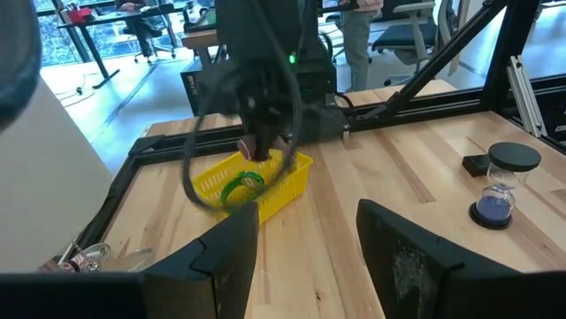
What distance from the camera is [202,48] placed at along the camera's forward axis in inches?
67.72

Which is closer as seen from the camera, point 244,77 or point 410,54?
point 244,77

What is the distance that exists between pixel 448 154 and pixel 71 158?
510 mm

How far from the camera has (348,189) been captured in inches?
17.39

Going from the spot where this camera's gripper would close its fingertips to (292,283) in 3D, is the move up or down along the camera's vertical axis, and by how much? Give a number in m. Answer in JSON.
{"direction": "down", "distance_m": 0.120}

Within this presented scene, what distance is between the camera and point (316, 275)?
1.091ft

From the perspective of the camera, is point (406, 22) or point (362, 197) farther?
point (406, 22)

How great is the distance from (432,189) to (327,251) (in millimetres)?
189

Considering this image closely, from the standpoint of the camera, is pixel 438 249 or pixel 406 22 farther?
pixel 406 22

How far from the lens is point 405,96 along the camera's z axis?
0.54m

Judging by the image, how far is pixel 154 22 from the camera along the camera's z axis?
12.028ft

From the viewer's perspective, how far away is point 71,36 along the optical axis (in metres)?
3.66

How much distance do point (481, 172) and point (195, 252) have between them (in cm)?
48.0

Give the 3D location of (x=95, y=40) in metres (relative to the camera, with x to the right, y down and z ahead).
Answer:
(-2.514, -1.611, 3.750)

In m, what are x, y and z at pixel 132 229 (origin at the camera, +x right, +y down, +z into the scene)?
(-0.230, 0.102, 0.429)

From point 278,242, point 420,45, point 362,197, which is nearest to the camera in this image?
point 278,242

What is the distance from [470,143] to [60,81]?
4.72 metres

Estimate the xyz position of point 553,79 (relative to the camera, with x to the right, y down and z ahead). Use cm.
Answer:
(56.3, -17.4, 59.5)

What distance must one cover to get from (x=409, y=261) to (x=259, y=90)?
223 mm

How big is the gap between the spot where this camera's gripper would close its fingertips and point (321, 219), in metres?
0.30

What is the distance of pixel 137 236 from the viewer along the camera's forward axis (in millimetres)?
417

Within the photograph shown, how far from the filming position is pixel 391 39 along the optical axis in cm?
214.8

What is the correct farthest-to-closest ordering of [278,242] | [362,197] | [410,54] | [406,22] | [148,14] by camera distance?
[148,14]
[406,22]
[410,54]
[362,197]
[278,242]

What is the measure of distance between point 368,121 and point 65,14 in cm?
436.0

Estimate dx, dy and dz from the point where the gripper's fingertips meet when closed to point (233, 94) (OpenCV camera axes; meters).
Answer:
(-0.055, -0.078, 0.141)

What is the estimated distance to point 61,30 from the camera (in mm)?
3612

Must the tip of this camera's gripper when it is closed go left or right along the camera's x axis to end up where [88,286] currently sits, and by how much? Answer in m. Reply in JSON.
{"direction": "left", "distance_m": 0.034}
